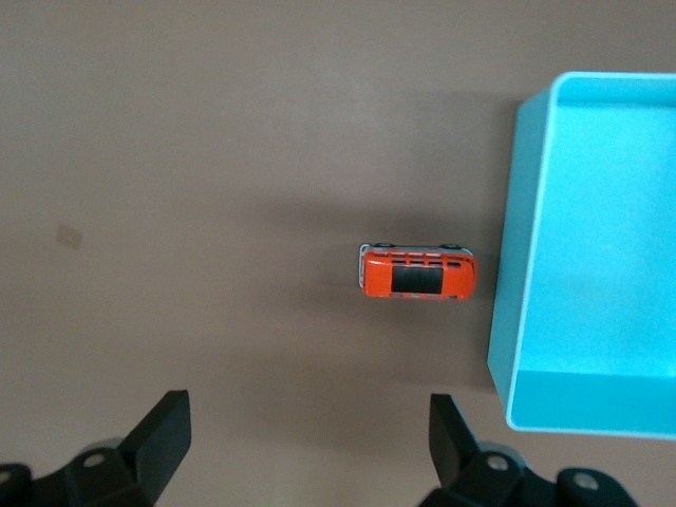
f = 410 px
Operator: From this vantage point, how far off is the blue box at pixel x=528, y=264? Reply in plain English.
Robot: The blue box at pixel x=528, y=264 is at a depth of 13 inches.
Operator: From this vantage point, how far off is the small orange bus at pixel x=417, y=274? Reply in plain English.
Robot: The small orange bus at pixel x=417, y=274 is at a depth of 15 inches.
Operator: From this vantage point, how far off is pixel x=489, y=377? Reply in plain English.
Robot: Pixel x=489, y=377 is at a depth of 19 inches.
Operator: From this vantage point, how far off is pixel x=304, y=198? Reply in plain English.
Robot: Pixel x=304, y=198 is at a depth of 17 inches.
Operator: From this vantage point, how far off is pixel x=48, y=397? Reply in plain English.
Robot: Pixel x=48, y=397 is at a depth of 20 inches.
